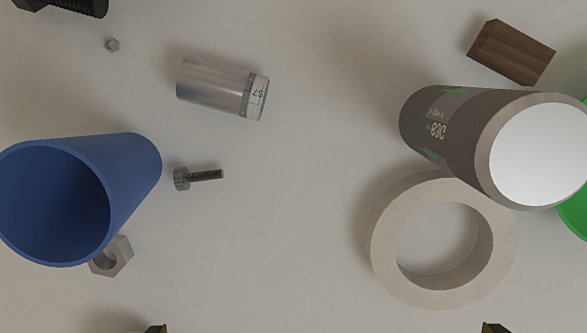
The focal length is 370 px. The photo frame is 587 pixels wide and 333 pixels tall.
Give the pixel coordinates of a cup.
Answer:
(67,194)

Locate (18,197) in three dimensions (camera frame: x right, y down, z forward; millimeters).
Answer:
(-167, 19, 218)

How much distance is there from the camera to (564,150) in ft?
0.521

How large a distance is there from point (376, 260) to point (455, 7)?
0.197 meters

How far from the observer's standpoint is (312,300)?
12.93 inches

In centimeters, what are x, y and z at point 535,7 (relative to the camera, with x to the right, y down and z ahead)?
(17.3, -11.3, 27.0)

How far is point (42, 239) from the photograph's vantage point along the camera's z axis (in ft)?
0.718

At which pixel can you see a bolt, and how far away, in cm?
[187, 178], 28.9 cm

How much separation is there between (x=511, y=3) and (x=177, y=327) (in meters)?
0.381

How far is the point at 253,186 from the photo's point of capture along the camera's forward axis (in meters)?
0.303

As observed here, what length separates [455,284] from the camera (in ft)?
0.988

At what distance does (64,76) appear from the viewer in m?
0.283

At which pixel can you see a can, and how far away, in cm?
(505, 141), 15.8 cm

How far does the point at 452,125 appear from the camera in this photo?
19.1cm

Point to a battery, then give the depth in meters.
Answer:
(221,87), 0.252 meters

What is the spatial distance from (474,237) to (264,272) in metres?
0.181

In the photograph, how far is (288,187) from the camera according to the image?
0.995 ft

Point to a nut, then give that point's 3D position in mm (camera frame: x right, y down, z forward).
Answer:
(107, 43), at (-141, -93, 275)

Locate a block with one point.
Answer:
(511, 53)

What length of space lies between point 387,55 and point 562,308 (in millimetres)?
272
